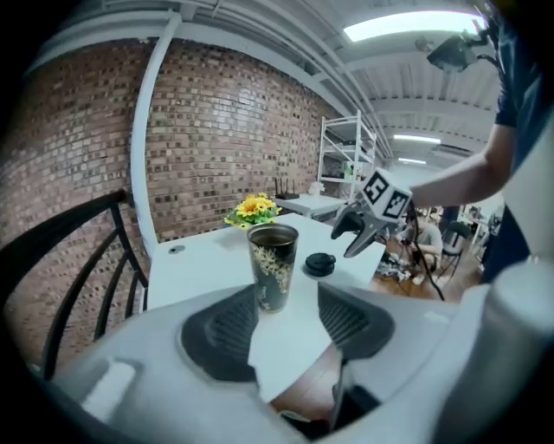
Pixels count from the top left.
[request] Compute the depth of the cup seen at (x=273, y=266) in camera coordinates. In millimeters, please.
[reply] The cup seen at (x=273, y=266) sits about 182 millimeters away.
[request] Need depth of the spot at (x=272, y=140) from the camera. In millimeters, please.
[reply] That's 1290 millimeters.
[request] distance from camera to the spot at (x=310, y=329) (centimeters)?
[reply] The spot at (x=310, y=329) sits about 19.9 centimeters away.
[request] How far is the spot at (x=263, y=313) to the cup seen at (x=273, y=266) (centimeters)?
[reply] Just about 13.2 centimeters.
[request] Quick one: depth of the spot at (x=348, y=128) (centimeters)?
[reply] It's about 158.1 centimeters away.
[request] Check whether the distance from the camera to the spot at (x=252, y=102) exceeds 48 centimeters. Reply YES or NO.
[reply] YES
